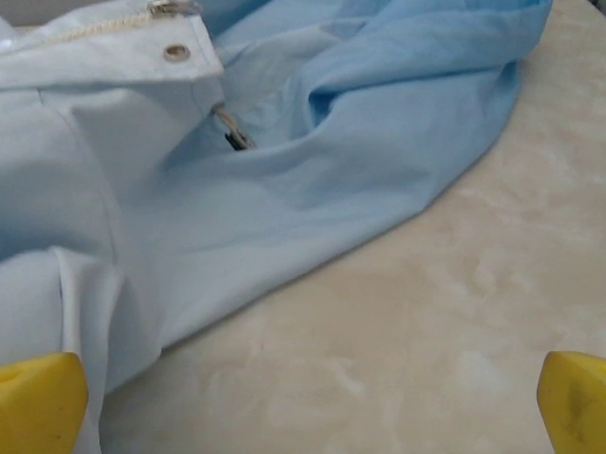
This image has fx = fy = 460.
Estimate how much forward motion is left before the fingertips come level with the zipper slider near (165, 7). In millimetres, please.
Around 173 mm.
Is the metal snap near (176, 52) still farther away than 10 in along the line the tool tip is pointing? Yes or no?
No.
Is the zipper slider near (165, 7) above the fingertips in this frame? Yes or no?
Yes.
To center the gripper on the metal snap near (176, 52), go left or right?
Left.
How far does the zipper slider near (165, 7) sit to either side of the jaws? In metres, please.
Left: 0.070 m.
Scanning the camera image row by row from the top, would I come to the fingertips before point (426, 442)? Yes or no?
Yes.
